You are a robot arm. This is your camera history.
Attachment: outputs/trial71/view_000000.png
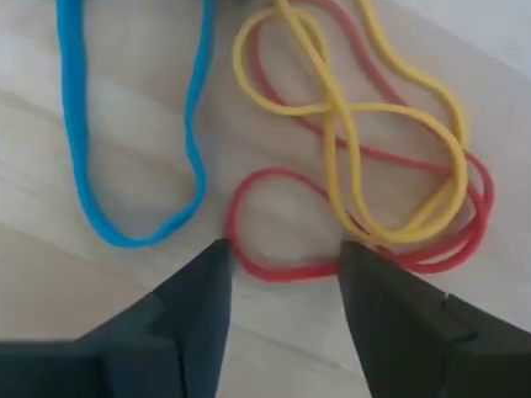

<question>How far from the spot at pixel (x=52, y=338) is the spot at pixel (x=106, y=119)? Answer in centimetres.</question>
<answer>approx. 5.1cm</answer>
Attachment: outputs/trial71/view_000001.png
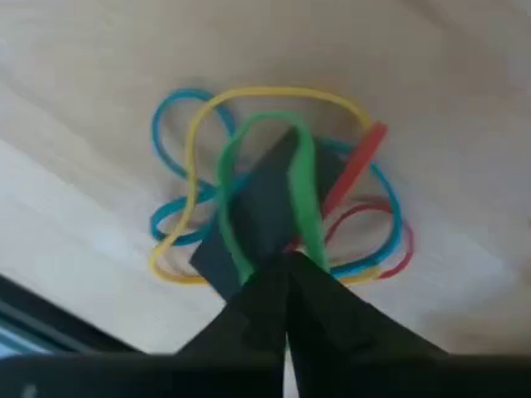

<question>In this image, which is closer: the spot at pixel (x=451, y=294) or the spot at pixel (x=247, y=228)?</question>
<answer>the spot at pixel (x=247, y=228)</answer>
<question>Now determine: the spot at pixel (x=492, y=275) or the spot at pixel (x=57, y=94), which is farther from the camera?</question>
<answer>the spot at pixel (x=492, y=275)</answer>
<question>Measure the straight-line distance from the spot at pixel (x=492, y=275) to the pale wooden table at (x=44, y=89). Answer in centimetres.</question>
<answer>approx. 15.2cm</answer>
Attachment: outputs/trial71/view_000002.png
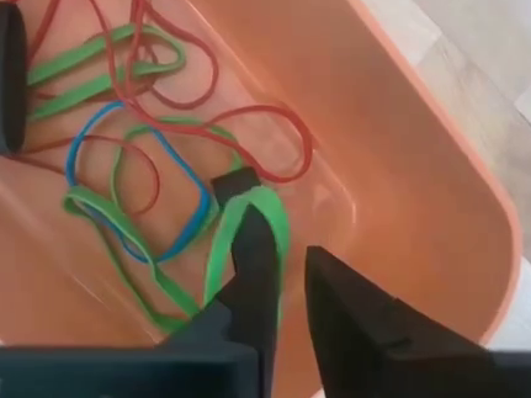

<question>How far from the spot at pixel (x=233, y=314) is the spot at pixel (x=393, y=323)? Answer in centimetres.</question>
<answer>approx. 2.6cm</answer>
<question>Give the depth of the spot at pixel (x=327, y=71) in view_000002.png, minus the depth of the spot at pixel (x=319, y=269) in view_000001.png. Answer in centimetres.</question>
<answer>4.2cm</answer>
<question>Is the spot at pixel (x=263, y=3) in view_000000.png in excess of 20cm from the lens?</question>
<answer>no</answer>
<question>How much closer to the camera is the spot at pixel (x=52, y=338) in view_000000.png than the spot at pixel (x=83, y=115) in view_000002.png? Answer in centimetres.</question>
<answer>7.0cm</answer>
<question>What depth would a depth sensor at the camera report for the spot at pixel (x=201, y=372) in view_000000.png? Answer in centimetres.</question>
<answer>approx. 7.1cm</answer>
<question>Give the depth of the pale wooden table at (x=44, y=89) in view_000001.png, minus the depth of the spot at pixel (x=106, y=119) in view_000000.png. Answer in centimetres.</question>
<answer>3.5cm</answer>
